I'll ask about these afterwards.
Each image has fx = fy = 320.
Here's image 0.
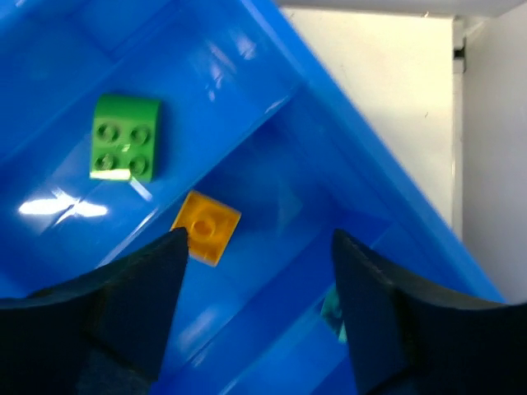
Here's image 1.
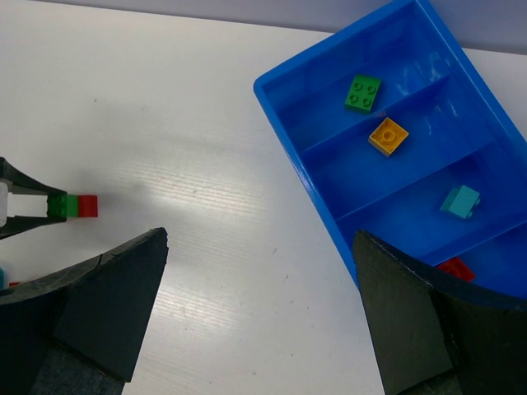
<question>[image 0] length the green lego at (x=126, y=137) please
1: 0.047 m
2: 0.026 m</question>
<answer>1</answer>
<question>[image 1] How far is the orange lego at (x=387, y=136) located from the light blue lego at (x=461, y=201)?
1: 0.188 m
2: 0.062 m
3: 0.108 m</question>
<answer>3</answer>
